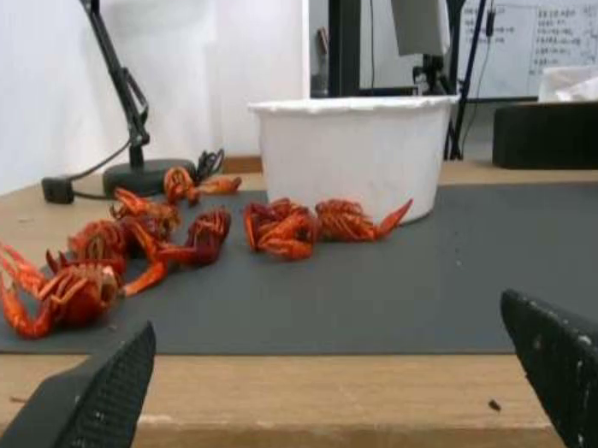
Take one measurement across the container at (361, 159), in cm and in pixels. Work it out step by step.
Actual size ≈ 18.0 cm
Edges: (262, 161), (441, 159)
Size in the image = √((441 - 262)² + (161 - 159)²) = 179 px
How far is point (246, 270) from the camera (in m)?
0.330
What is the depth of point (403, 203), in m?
0.402
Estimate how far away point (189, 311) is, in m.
0.272
